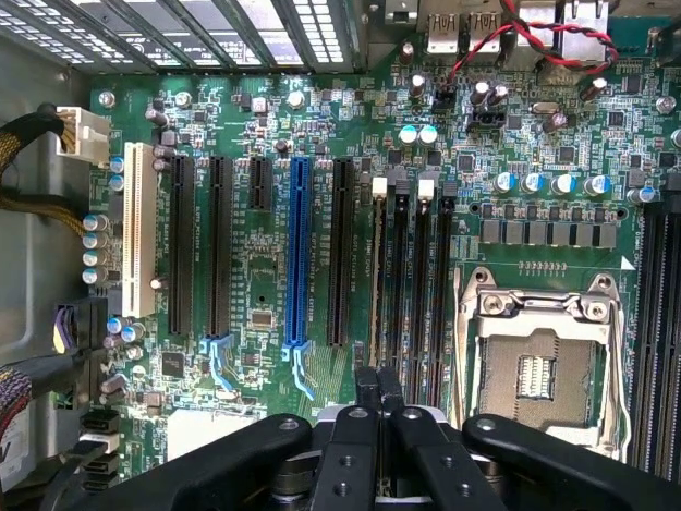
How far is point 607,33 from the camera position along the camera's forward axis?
18.4 cm

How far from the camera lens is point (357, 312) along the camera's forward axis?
0.211 meters

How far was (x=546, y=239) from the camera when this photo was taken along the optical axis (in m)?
0.196

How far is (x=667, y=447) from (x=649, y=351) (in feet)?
0.149

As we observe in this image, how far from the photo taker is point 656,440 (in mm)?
195

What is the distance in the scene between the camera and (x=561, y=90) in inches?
7.74

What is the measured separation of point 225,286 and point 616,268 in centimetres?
18.7

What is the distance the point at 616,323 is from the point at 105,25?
25.3 centimetres

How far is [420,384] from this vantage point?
206 millimetres

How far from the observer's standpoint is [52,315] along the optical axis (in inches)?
8.31

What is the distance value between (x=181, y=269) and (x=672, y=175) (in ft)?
0.771

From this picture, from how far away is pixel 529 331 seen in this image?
19.6cm

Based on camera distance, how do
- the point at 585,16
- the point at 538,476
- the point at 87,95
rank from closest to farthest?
the point at 538,476 → the point at 585,16 → the point at 87,95

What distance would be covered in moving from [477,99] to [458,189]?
0.136ft

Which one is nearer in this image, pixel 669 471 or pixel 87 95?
pixel 669 471

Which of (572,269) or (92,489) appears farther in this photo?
(92,489)

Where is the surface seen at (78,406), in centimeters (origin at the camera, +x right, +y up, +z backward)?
(-12.7, -7.3, -20.5)

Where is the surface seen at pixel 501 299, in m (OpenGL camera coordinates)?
(0.075, -0.020, -0.199)

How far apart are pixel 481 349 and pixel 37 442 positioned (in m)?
0.224

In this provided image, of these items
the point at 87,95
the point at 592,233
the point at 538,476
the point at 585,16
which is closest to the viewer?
the point at 538,476

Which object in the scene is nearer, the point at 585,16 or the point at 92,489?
the point at 585,16

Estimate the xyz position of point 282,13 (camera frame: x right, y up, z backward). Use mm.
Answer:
(-21, 86, -153)

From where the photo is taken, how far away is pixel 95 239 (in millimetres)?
216
